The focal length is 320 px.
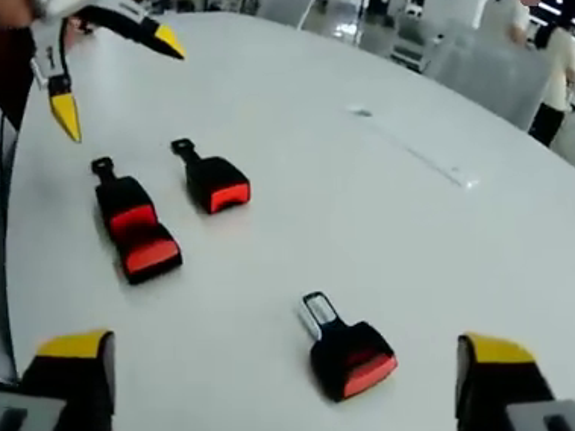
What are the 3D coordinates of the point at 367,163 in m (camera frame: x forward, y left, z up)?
(0.452, -0.117, 0.075)

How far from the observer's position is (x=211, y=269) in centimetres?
27.1

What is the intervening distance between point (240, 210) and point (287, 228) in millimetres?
53

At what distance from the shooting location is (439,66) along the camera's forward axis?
1008 mm

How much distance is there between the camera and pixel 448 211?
0.391m

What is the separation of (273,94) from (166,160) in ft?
1.023

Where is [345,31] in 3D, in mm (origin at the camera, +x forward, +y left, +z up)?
(4869, -1046, 3193)

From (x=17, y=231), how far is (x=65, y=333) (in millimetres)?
146

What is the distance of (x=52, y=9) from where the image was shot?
0.590ft

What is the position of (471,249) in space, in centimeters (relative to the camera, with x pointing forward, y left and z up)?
(34.0, -22.1, -4.4)

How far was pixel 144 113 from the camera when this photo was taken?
0.480 m

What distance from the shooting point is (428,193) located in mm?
417

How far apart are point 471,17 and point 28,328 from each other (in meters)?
5.639

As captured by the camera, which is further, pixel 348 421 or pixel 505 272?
pixel 505 272

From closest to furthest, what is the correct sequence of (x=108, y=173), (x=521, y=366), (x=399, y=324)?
(x=521, y=366) → (x=399, y=324) → (x=108, y=173)

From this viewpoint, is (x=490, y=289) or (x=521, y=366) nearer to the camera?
(x=521, y=366)

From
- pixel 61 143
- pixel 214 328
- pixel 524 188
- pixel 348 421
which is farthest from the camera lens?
pixel 524 188

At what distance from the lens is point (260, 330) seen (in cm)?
23.4

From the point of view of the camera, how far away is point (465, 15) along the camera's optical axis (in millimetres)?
3744

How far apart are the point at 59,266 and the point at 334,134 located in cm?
43.1

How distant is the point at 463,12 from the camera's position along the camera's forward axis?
12.263 feet

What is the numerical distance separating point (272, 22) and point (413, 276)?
166.1 centimetres
